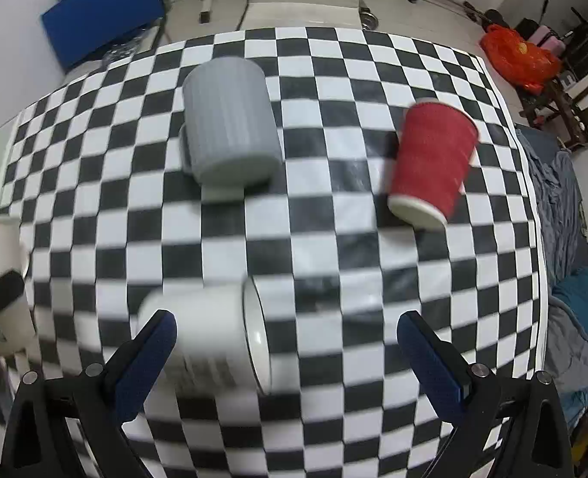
Can you see whether the spot at pixel (x=306, y=410) or the spot at pixel (x=221, y=77) is farther from the camera? Tell me briefly.
The spot at pixel (x=306, y=410), I'd say.
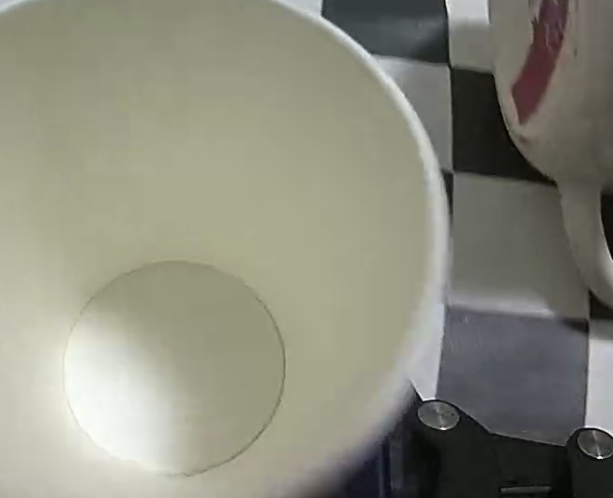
Can you see whether the spot at pixel (x=580, y=305) or the spot at pixel (x=477, y=465) is farther from the camera? Tell me briefly.
The spot at pixel (x=580, y=305), I'd say.
